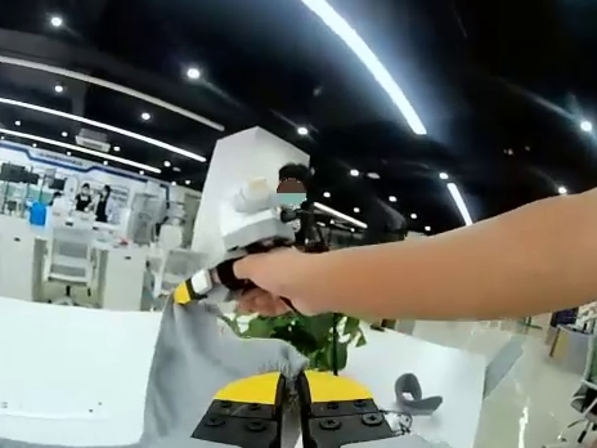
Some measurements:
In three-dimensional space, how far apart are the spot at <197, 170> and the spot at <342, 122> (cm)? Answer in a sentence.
The estimated distance from the spot at <342, 122> to the spot at <197, 170> is 374.3 cm.
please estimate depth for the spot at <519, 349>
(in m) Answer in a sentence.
The spot at <519, 349> appears at a camera distance of 0.750 m.
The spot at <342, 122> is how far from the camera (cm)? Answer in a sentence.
The distance between the lens and the spot at <342, 122> is 344.8 cm.
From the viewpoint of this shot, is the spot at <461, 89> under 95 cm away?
no
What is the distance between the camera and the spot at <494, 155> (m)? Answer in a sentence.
Measured from the camera, the spot at <494, 155> is 3.037 m away.
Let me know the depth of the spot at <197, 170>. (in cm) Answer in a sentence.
In this image, the depth of the spot at <197, 170> is roughly 585.3 cm.
